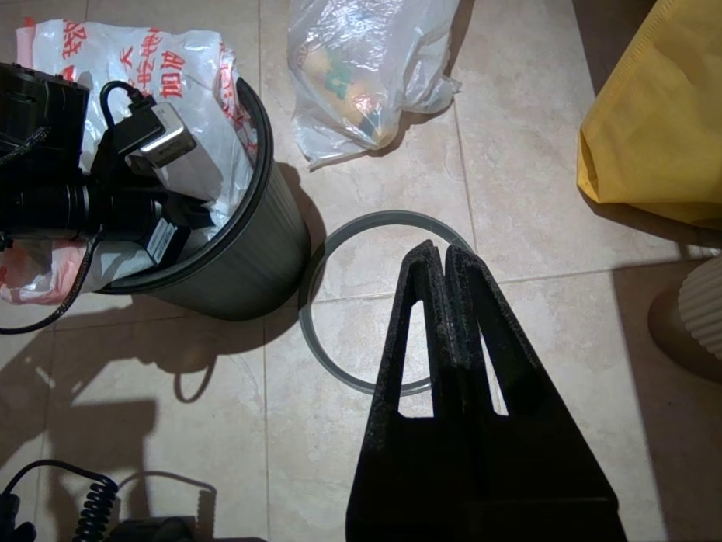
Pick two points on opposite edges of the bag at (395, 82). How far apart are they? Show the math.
True size ≈ 23.8 cm
Opposite edges: (294, 83), (458, 82)
Size in the image = √((458 − 294)² + (83 − 82)²) = 164 px
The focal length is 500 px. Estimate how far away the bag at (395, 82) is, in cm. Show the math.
Depth = focal length × true size / size in the image = 500 × 23.8 / 164 = 72.6 cm
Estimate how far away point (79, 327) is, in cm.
69.9
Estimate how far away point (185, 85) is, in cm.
44.5
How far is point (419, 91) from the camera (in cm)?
68.7
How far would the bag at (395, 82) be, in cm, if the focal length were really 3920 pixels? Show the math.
Depth = focal length × true size / size in the image = 3920 × 23.8 / 164 = 568.9 cm
